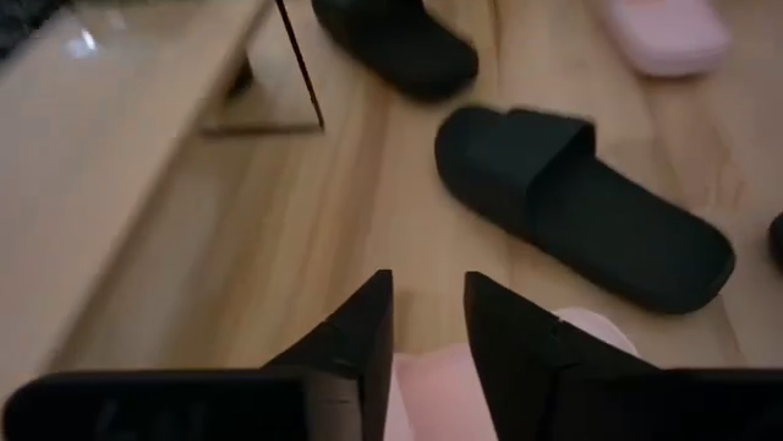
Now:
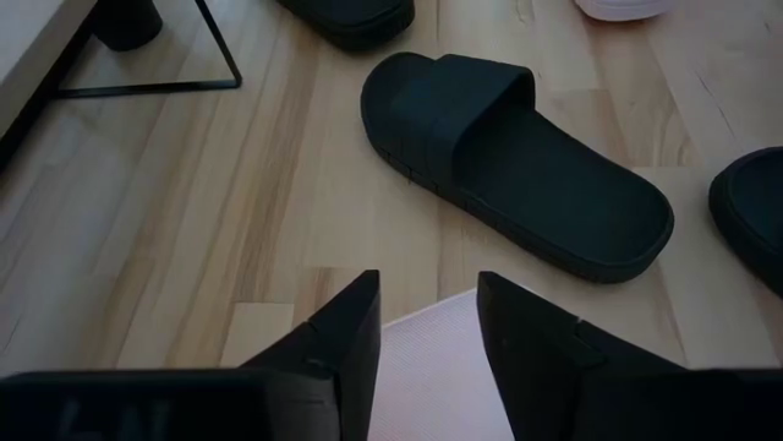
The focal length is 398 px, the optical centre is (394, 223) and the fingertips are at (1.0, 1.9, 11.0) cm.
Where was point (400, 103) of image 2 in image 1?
[474, 153]
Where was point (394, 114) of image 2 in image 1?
[469, 162]
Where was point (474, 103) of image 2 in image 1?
[544, 152]
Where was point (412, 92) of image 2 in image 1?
[486, 141]
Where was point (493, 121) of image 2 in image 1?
[559, 168]
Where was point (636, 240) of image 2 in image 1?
[698, 277]
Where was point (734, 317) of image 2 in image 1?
out of view
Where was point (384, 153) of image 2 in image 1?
[457, 193]
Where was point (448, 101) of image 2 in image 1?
[520, 150]
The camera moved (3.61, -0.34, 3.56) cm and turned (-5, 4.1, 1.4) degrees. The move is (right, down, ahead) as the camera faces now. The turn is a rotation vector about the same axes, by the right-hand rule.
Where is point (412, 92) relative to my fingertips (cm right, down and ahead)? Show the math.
Same point in image 1: (486, 141)
Lens distortion: small
Corrected for the turn = (486, 141) rotated by (5, -4.1, -1.4) degrees = (456, 104)
Parallax in x = 456 - 412 = 44 px
Pixels from centre = 456 - 394 = 62 px
Depth = (focal length * move right - pixels from centre * move ahead) / parallax = (398 * 3.61 - 62 * 3.56) / 44 = (1436.78 - 220.72) / 44 = 1216.06 / 44 = 27.6 cm
Right of the camera = (x - centre x) * depth / focal length = (412 - 394) * 27.6 / 398 = 1.2 cm
Down from the camera = (y - centre y) * depth / focal length = (92 - 223) * 27.6 / 398 = -9.1 cm
From the fingertips = (right, down, depth) - fingertips = (1.2, -9.1, 27.6) - (1.0, 1.9, 11.0) = (0.2, -11.0, 16.6) cm
If I closed now, would that point be between the fingertips? no
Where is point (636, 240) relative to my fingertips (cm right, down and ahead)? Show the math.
Same point in image 1: (698, 277)
Lens distortion: small, but the parallax is too slight for a reliable depth
Estimated depth ≈ 23.0 cm
Right of the camera ≈ 14.2 cm
Down from the camera ≈ 1.0 cm
From the fingertips = (right, down, depth) - fingertips = (14.2, 1.0, 23.0) - (1.0, 1.9, 11.0) = (13.2, -0.9, 12.0) cm
If I closed now, would that point be between the fingertips? no
